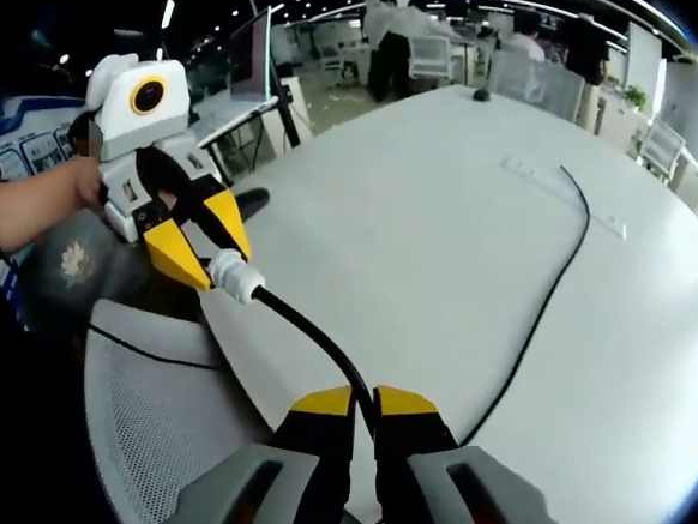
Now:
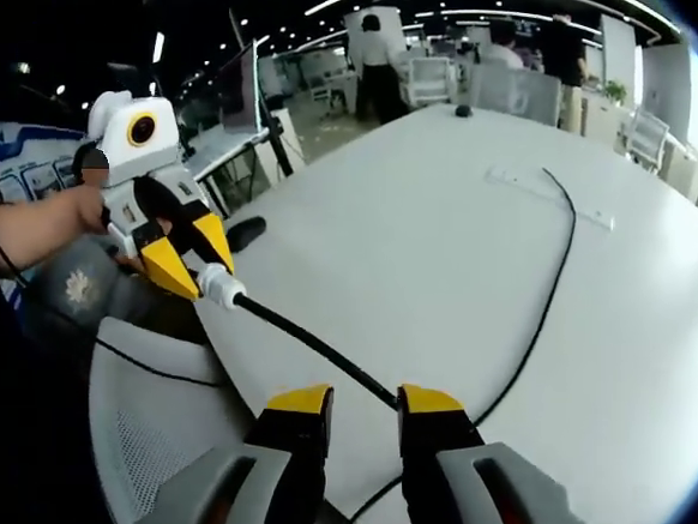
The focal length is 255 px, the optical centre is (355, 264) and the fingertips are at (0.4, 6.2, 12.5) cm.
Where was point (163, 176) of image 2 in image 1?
[170, 147]
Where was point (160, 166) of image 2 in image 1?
[166, 135]
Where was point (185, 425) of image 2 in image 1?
[182, 412]
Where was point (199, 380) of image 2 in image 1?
[196, 363]
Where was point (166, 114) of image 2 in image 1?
[176, 79]
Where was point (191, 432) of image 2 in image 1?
[188, 419]
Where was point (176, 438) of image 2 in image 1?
[174, 426]
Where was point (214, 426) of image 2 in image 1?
[210, 412]
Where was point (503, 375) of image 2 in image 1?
[500, 375]
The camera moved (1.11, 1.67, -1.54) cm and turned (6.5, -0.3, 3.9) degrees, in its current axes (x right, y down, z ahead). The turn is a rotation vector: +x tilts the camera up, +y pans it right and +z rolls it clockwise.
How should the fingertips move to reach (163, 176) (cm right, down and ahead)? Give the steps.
Match in image 1: (170, 147)
Lens distortion: too large to triangulate
Depth ~ 15.5 cm
Right of the camera ~ -15.6 cm
Down from the camera ~ -7.2 cm
From the fingertips = (right, down, depth) - fingertips = (-15.6, -7.2, 15.5) - (0.4, 6.2, 12.5) = (-16.0, -13.4, 3.0) cm
If I closed now, would that point be between the fingertips? no
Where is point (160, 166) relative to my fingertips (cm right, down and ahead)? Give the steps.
Match in image 1: (166, 135)
Lens distortion: too large to triangulate
Depth ~ 15.6 cm
Right of the camera ~ -16.5 cm
Down from the camera ~ -8.4 cm
From the fingertips = (right, down, depth) - fingertips = (-16.5, -8.4, 15.6) - (0.4, 6.2, 12.5) = (-16.9, -14.6, 3.1) cm
If I closed now, would that point be between the fingertips? no
